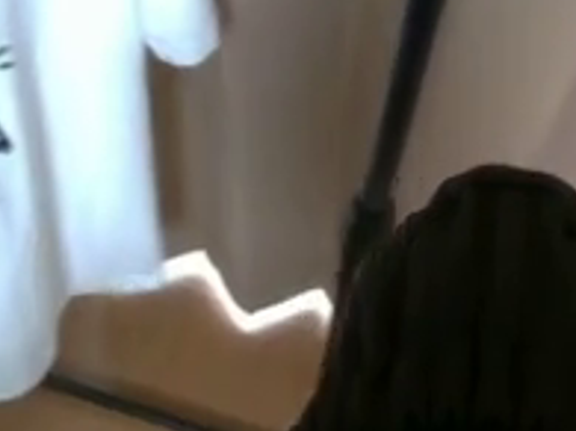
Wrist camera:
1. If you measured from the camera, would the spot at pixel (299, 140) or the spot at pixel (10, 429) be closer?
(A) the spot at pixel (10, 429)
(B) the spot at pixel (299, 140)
B
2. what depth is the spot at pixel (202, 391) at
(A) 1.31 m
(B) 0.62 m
A
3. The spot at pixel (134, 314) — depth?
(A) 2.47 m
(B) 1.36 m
B
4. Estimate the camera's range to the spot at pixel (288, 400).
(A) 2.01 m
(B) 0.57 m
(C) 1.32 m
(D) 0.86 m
C
